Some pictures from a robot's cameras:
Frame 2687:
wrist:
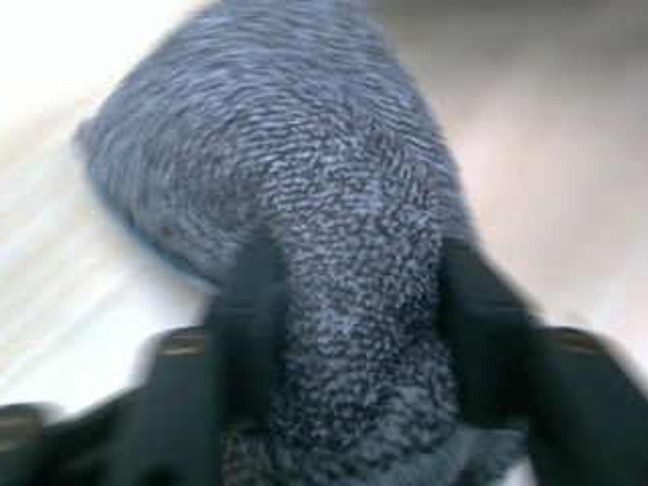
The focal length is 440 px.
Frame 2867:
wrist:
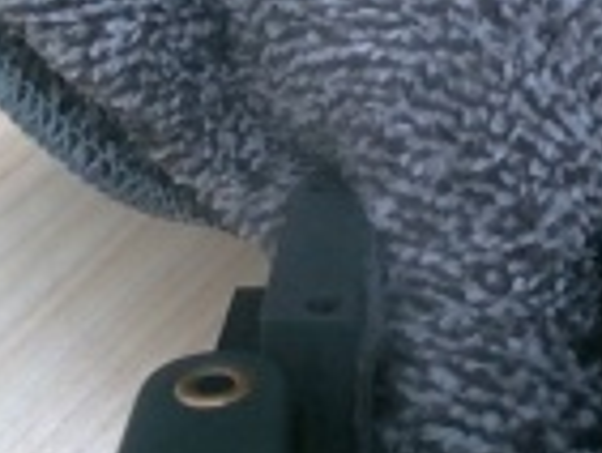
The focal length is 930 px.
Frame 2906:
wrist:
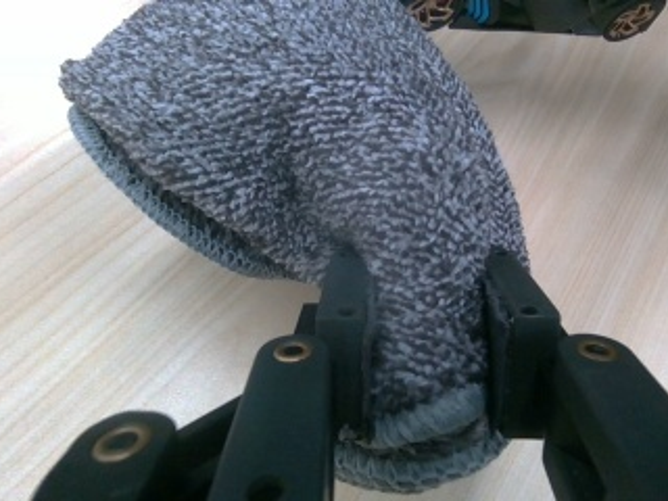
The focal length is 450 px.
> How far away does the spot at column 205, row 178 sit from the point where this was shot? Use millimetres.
around 98mm
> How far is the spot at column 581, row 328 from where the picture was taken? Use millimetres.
around 181mm
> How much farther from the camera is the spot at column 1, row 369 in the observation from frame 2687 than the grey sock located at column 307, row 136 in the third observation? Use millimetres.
21mm
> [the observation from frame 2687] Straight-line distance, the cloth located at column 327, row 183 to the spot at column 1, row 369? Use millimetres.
around 102mm
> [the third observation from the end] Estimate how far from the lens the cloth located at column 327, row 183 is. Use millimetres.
around 93mm
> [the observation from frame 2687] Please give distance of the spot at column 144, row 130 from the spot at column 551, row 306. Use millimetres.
around 132mm
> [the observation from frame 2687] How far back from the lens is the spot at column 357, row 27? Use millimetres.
around 112mm
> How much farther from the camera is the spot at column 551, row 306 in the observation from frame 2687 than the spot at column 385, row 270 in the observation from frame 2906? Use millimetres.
56mm
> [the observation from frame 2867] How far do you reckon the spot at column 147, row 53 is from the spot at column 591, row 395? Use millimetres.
around 56mm
